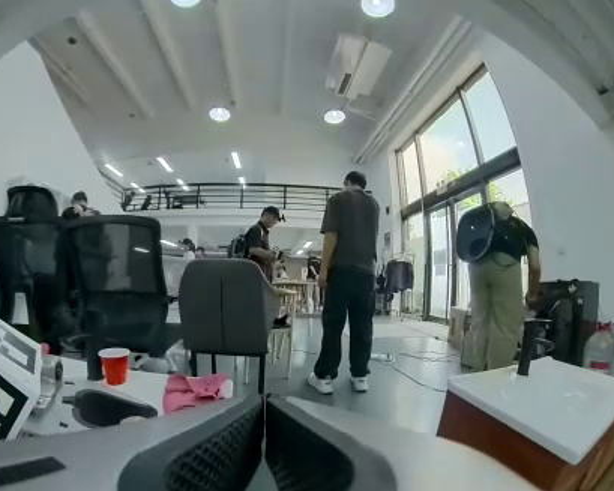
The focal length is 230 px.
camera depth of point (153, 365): 4.6 feet.
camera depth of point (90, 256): 2.5 feet.
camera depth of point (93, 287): 2.5 feet.
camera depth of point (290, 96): 19.0 feet.
